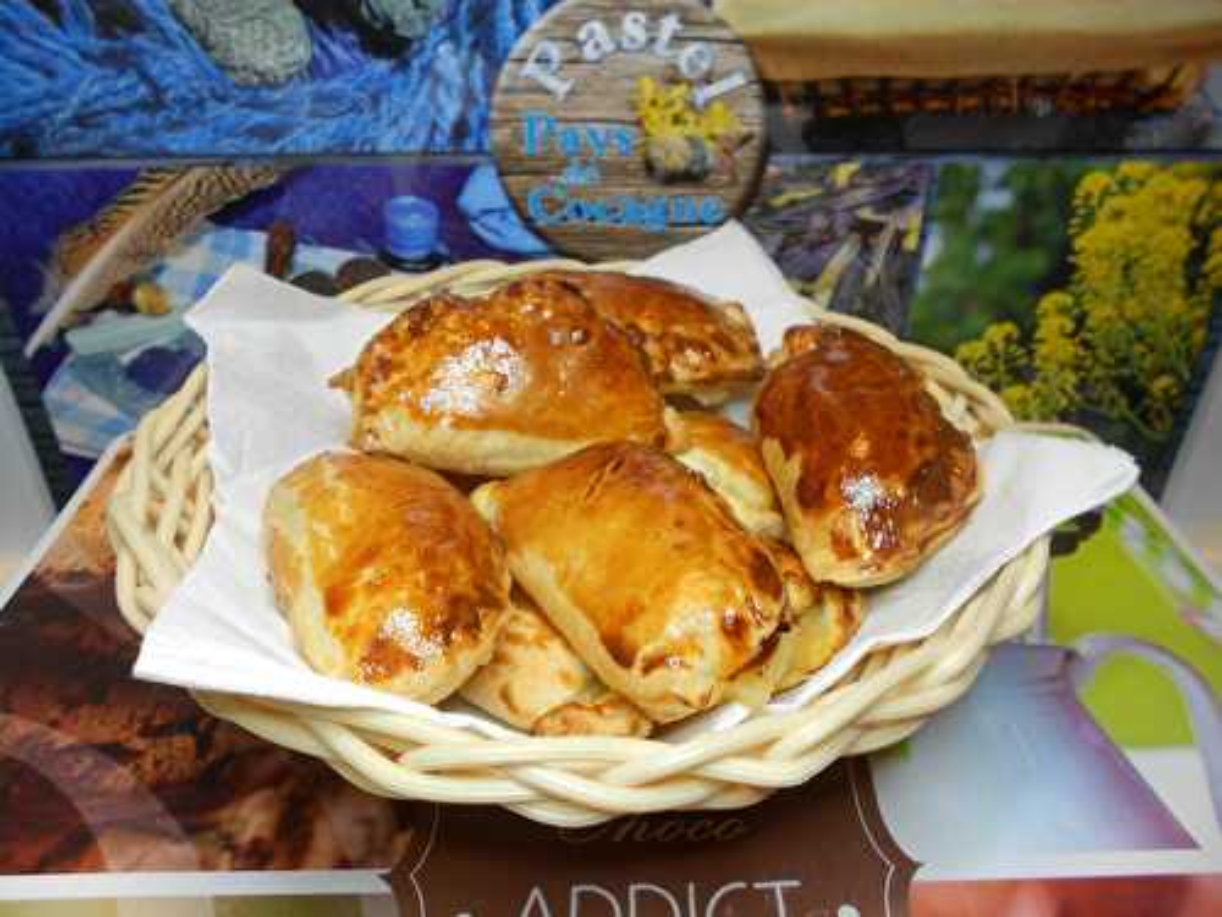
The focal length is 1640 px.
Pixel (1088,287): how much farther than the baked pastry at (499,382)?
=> By about 22.8 cm.
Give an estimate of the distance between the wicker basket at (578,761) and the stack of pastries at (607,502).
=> 8.7 cm or so.
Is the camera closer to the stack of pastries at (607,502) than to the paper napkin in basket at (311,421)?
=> yes
